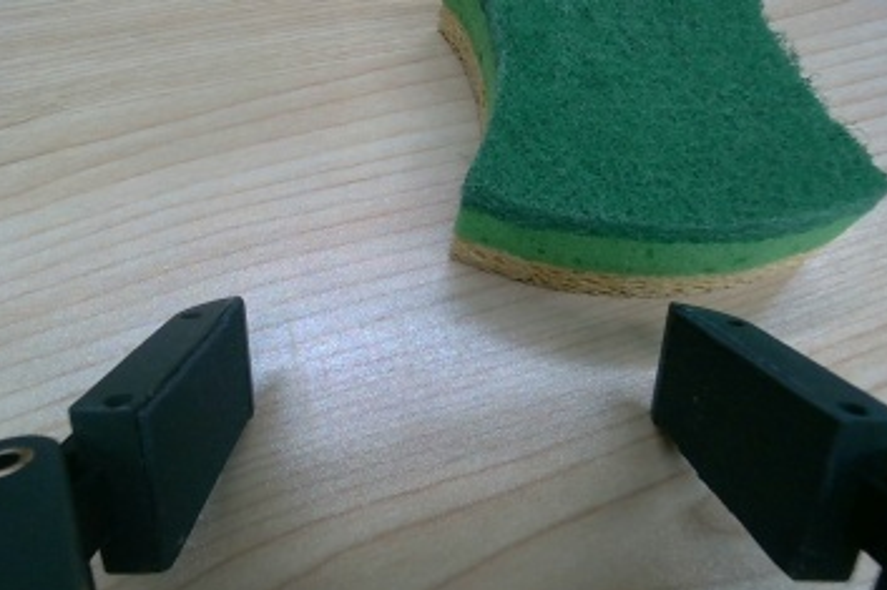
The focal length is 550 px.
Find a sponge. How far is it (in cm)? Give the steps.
Position in the image: (647, 139)
Opposite edges: (481, 148), (863, 148)
Apparent span = 863 − 481 = 382 px
Actual span ≈ 7.0 cm
Distance = focal length × actual span / apparent span = 550 × 7.0 / 382 = 10.1 cm
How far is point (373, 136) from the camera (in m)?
0.138
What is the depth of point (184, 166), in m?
0.132
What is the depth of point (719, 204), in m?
0.095
